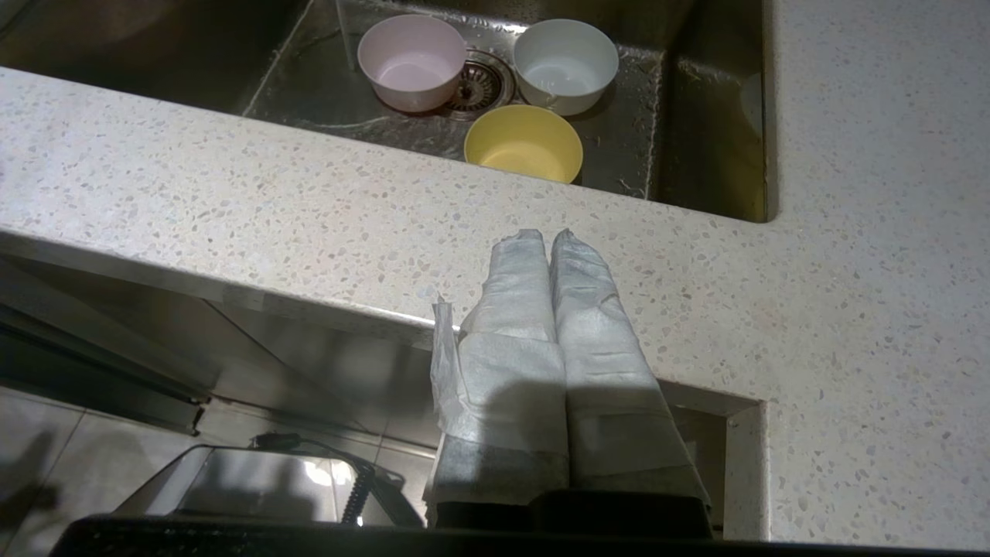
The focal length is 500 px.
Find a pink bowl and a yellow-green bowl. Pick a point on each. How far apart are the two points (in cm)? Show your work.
Pink bowl: at (411, 49), depth ≈ 60.7 cm
Yellow-green bowl: at (524, 141), depth ≈ 55.9 cm
Difference in the image plane ≈ 18.6 cm
Depth difference = 60.7 − 55.9 = 4.8 cm
Straight-line distance = √(difference in the image plane² + depth difference²) = √(18.6² + 4.8²) = 19.2 cm
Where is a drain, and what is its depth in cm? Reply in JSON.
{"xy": [486, 87], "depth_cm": 61.7}
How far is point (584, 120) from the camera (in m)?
0.598
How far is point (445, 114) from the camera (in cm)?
60.1
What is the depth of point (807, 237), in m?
0.268
